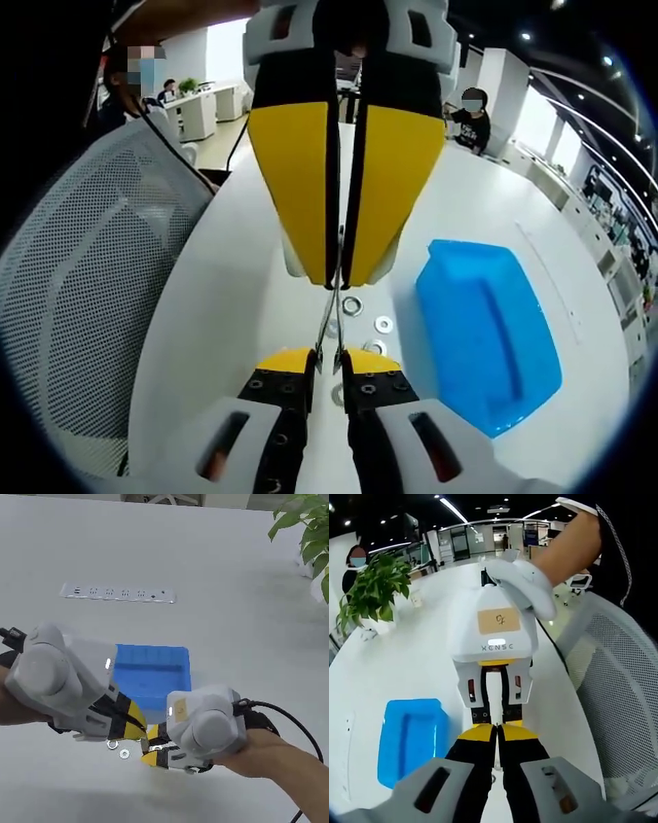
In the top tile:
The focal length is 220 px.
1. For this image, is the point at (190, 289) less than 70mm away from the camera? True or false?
False.
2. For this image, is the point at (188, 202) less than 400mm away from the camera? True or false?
True.
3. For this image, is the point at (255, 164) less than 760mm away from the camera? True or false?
True.
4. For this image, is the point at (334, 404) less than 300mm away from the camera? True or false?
True.
